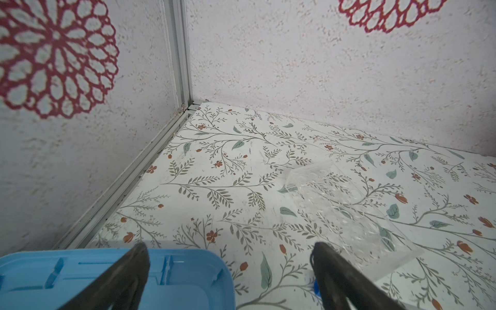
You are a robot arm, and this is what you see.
Question: Along the gripper's pointing direction, would the blue lid near x=44, y=278 lie beyond a 8.8cm advance? Answer yes or no.
Answer: no

Question: Lateral offset, tool tip to the blue lid near x=44, y=278? Use a full sentence.
Answer: Relative to the jaws, the side-to-side position of the blue lid near x=44, y=278 is 17.9cm to the left.

Question: My camera shows the blue lid near x=44, y=278; should I move up or down in this frame to point straight at it? Use a full sentence.
Answer: Going by the hand-eye camera, the hand must shift toward the blue lid near x=44, y=278 down.

